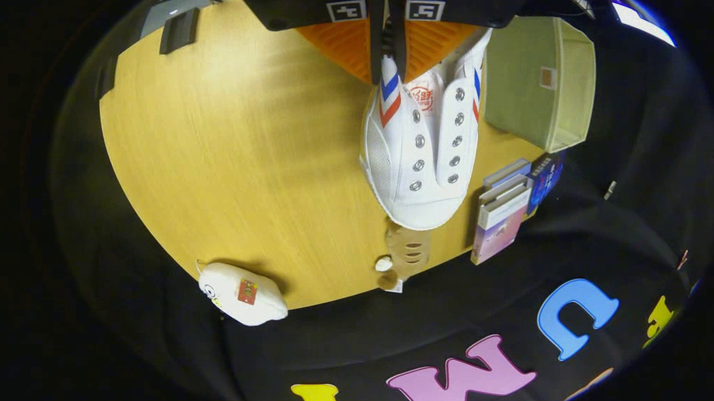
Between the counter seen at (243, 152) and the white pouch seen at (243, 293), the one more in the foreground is the counter.
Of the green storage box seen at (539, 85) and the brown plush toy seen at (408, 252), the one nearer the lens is the green storage box.
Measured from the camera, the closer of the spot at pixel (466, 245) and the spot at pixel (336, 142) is the spot at pixel (336, 142).
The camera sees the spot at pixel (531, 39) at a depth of 7.3 inches.
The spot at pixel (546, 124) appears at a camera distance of 10.0 inches.
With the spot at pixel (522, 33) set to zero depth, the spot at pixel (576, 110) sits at 3.7 inches.
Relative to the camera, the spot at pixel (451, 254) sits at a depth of 28.1 inches.
